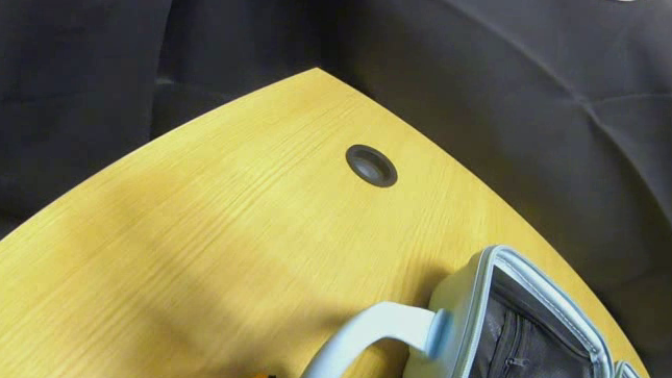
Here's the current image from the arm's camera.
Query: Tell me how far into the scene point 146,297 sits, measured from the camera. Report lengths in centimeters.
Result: About 13.1cm
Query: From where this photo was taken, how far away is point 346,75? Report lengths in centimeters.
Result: About 37.9cm
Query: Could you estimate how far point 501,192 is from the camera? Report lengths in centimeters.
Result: About 38.0cm
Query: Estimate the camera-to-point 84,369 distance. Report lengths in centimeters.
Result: About 9.1cm
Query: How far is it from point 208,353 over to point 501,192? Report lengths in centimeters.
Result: About 37.9cm
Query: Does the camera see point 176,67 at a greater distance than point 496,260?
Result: Yes
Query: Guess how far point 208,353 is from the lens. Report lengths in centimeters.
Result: About 12.8cm
